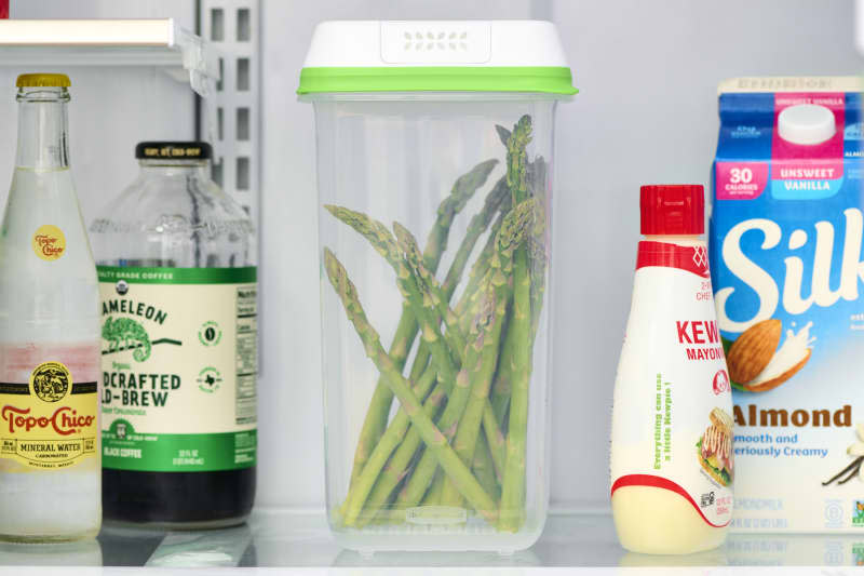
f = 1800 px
[request] Guess how far the black bottle cap at (x=173, y=150) is from the lens. Use centimetres. Roughly is fine. Answer in JSON.
[reply] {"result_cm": 99}
[request] Guess how far the plastic food storage container is from the lens. Use centimetres. Roughly is fine. Answer in JSON.
[reply] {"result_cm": 93}
[request] Estimate the distance from the camera to point (x=419, y=460). Use centimetres. Roughly is fine. Answer in JSON.
[reply] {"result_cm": 93}
[request] Let me know the depth of the mayonnaise bottle at (x=673, y=389). Use centimetres. Roughly is fine. Answer in JSON.
[reply] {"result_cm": 91}
[request] Is point (x=608, y=270) at a shallower depth than the vented lid at (x=437, y=57)? Answer in JSON.
[reply] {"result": false}
[request] What's the camera's distance to the asparagus spear at (x=521, y=345)? Use centimetres. Roughly is fine. Answer in JSON.
[reply] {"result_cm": 93}
[request] Which has more distance from the camera: point (x=8, y=357) or point (x=285, y=233)? Answer in JSON.
[reply] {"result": "point (x=285, y=233)"}
